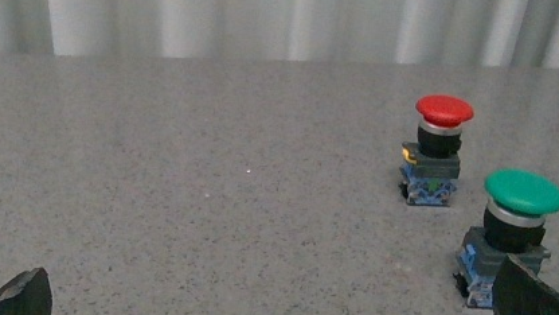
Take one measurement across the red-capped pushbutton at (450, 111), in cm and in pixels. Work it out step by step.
Physical size ≈ 3.5 cm
Opposite edges: (418, 111), (472, 111)
Size in the image = 472 − 418 = 54 px
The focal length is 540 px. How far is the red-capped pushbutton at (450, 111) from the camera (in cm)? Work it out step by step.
Depth = focal length × physical size / size in the image = 540 × 3.5 / 54 = 35.0 cm
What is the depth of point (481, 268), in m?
0.293
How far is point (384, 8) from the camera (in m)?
0.673
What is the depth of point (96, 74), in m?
0.640
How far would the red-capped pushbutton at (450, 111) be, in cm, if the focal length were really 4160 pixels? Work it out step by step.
Depth = focal length × physical size / size in the image = 4160 × 3.5 / 54 = 269.6 cm
